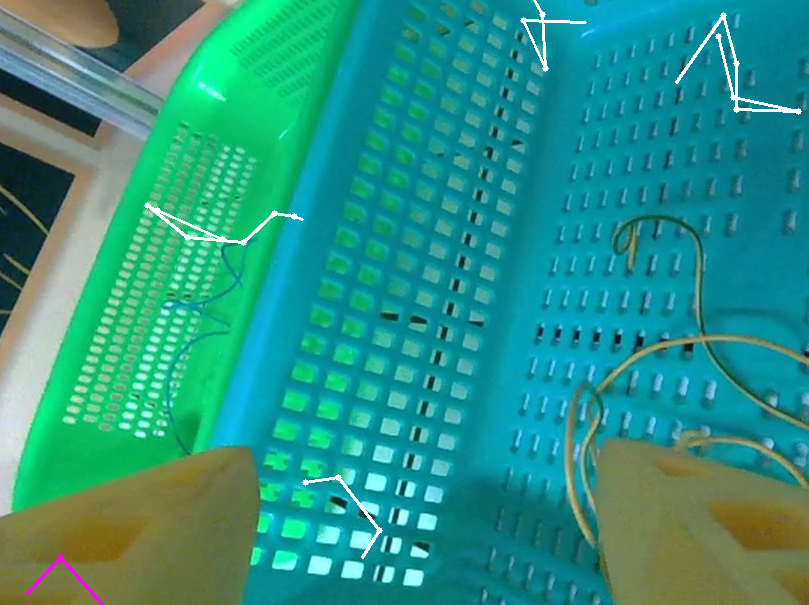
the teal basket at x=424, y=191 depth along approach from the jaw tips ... 16.9 cm
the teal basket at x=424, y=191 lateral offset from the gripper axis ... 0.3 cm to the right
